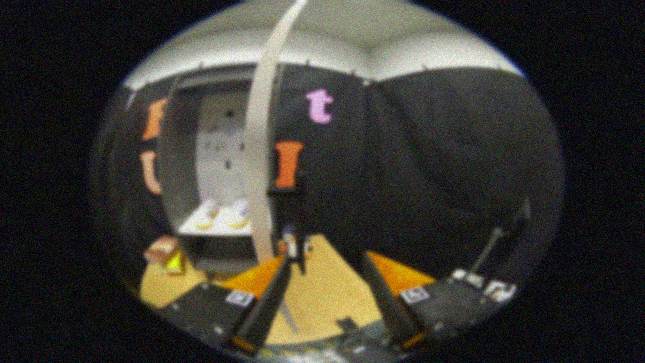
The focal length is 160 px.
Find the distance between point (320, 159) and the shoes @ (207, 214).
77.5 cm.

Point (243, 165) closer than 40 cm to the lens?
No.

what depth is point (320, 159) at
104.7 cm.

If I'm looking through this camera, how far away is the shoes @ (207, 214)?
42.0 cm.

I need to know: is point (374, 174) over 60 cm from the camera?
Yes.

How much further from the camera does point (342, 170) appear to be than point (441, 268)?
44.5 cm.

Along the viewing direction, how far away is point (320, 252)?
79.8 cm.

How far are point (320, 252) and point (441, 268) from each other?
72.1 cm.

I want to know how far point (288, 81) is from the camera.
83.5 cm.

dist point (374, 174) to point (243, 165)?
83.0 cm.

